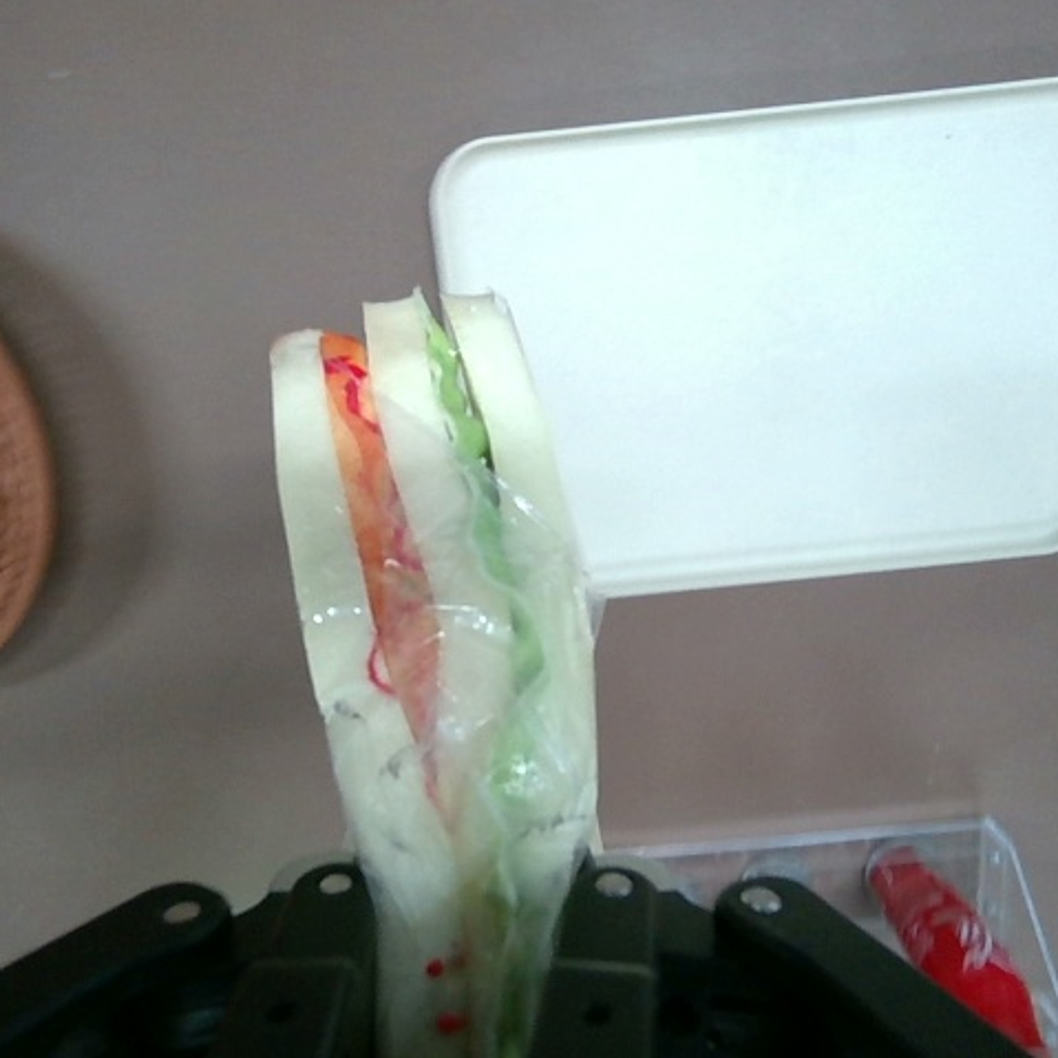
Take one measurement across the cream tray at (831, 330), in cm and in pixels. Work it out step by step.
True size: about 26.9 cm
Edges: (774, 109), (824, 577)
Apparent size = sqrt((824 - 774)^2 + (577 - 109)^2) = 471 px
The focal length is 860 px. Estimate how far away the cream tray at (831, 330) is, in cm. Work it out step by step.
Distance from the camera = focal length * true size / apparent size = 860 * 26.9 / 471 = 49.1 cm
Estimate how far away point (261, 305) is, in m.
0.49
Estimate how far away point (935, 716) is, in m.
0.56
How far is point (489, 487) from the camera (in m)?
0.13
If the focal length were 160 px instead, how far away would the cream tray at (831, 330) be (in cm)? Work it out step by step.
Distance from the camera = focal length * true size / apparent size = 160 * 26.9 / 471 = 9.1 cm
